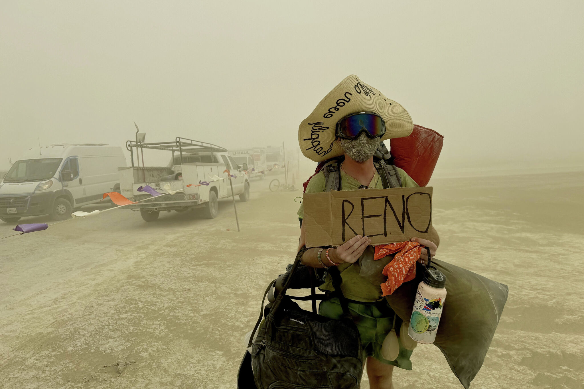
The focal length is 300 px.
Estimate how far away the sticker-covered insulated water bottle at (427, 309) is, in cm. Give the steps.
Edges: (437, 269), (419, 342)
Real size ≈ 33.3 cm
Size in the image = sqrt((437 - 419)^2 + (342 - 269)^2) = 75 px
Distance from the camera = focal length * real size / size in the image = 300 * 33.3 / 75 = 133.2 cm
